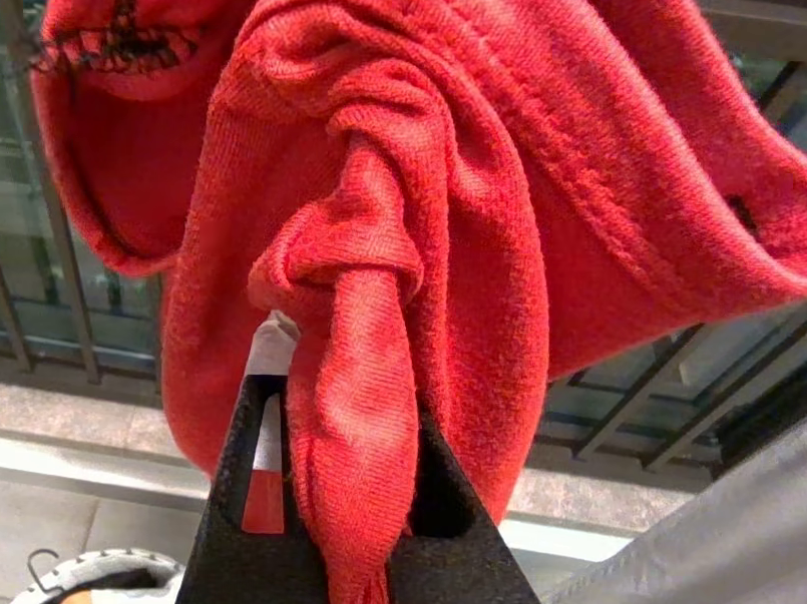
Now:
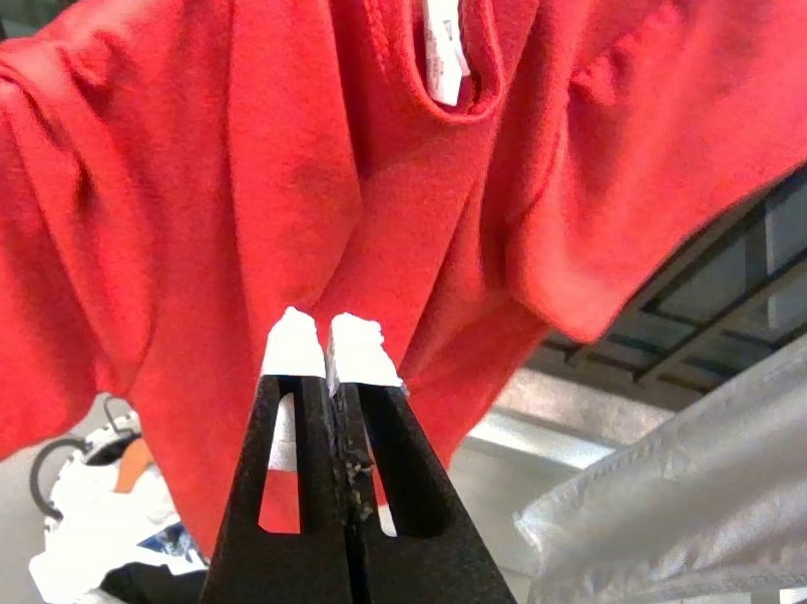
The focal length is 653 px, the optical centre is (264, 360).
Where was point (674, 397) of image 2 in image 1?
[615, 467]
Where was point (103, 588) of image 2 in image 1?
out of view
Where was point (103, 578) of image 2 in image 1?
out of view
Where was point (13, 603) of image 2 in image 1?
out of view
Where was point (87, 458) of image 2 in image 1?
out of view
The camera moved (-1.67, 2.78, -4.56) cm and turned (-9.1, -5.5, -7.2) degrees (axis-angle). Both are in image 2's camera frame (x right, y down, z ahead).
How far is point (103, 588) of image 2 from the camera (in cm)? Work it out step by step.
Match in image 1: out of view, so can't triangulate
Estimated depth ≈ 100.9 cm
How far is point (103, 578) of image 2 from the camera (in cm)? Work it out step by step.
Match in image 1: out of view, so can't triangulate
Estimated depth ≈ 99.6 cm
